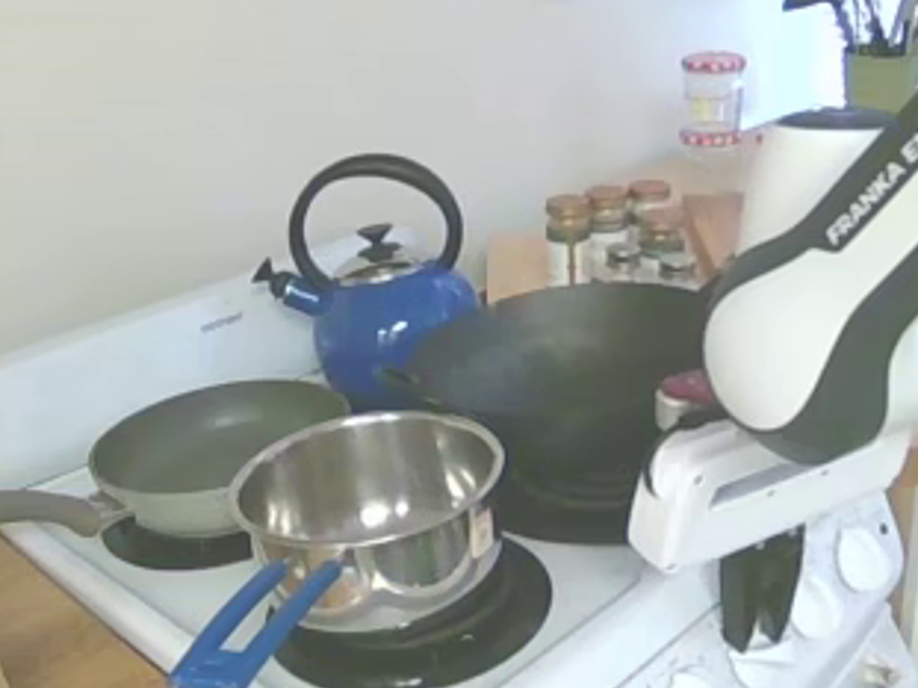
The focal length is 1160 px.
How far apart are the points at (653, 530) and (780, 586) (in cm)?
13.2
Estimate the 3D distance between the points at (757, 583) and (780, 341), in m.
0.272
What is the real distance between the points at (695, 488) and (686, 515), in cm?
1.7
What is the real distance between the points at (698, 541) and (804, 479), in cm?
8.2
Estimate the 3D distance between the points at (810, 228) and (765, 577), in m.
0.306
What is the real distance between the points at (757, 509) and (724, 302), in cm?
19.5
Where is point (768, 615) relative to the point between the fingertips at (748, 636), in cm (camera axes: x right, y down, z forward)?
0.9, -1.8, -1.7
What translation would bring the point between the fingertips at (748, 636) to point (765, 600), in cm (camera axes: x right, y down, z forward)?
0.7, -2.7, -1.8
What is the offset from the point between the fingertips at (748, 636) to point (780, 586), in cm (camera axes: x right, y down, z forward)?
1.5, -3.8, -2.3
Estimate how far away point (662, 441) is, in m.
0.628
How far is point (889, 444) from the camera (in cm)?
71.9
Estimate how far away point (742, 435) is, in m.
0.651
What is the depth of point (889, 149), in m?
0.449
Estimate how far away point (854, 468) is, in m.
0.708
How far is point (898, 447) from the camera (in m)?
0.723
